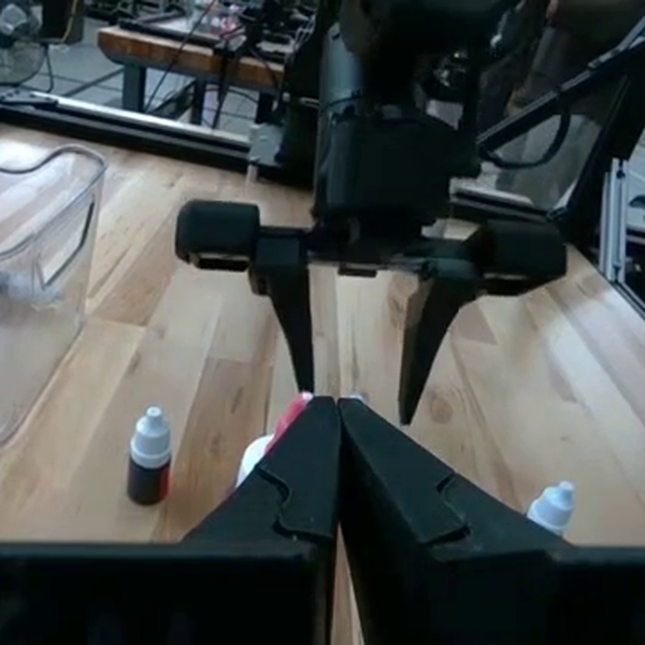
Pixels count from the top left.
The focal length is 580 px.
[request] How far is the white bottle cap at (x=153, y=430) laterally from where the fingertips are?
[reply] Left: 0.071 meters
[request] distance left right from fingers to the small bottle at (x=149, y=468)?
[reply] Left: 0.074 meters
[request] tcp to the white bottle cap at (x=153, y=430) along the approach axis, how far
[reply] 0.127 meters
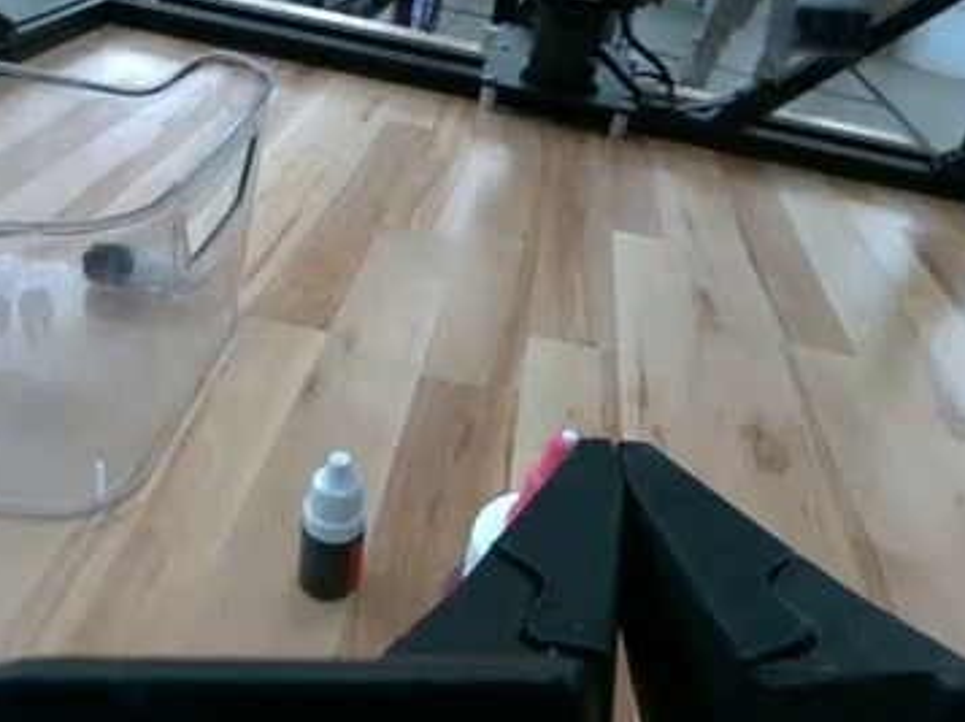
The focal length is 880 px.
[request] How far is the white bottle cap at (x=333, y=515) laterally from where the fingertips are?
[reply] Left: 0.073 meters
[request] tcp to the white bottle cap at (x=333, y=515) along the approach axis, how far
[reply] 0.126 meters
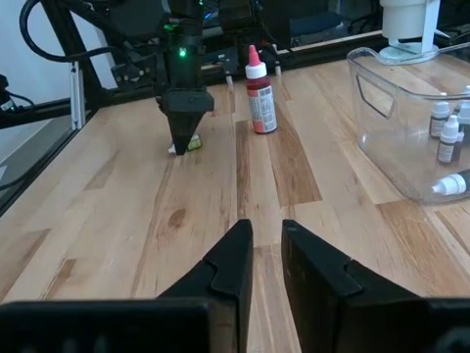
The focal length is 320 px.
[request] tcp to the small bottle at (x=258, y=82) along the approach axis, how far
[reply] 0.349 meters
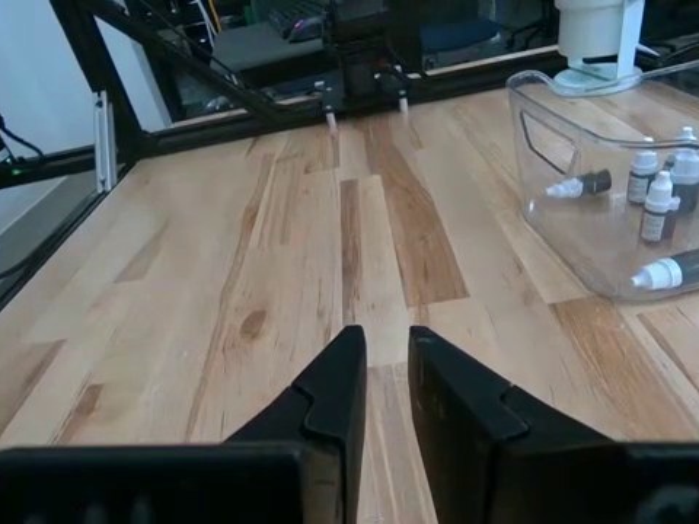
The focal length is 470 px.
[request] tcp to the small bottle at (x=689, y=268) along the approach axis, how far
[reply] 0.162 meters
